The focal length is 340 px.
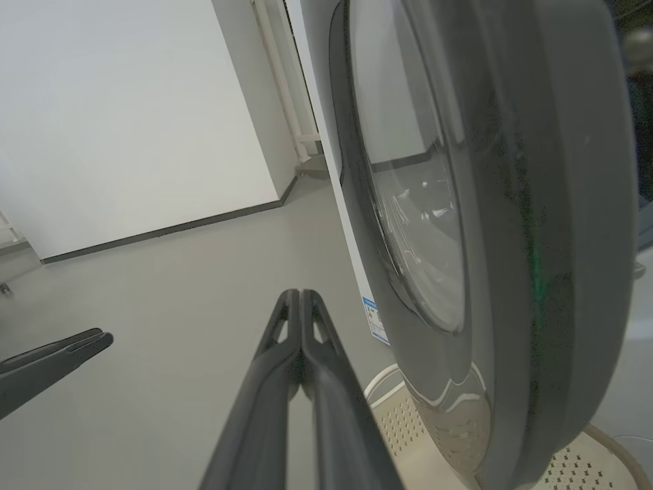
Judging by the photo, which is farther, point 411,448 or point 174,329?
point 174,329

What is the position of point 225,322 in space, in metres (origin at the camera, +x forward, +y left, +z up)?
(0.914, 0.286, -0.220)

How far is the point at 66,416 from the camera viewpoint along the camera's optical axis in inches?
28.07

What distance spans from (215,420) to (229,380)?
0.10 m

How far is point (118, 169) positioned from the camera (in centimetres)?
152.2

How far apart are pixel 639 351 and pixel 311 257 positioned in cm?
88.7

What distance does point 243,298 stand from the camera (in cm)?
100.6

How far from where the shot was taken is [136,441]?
0.62 metres

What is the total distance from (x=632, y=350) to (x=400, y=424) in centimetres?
29.3

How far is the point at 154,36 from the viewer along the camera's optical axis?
1.25 m

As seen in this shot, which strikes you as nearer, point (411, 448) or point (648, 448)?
point (648, 448)

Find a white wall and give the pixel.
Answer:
(93, 103)

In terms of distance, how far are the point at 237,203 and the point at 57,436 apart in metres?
1.15

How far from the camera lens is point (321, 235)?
127.3 cm

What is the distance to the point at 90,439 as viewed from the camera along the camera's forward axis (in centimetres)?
64.4

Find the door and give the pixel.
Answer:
(535, 238)

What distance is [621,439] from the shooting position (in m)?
0.37

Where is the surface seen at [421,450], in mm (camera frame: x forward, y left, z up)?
(515, -143, -313)
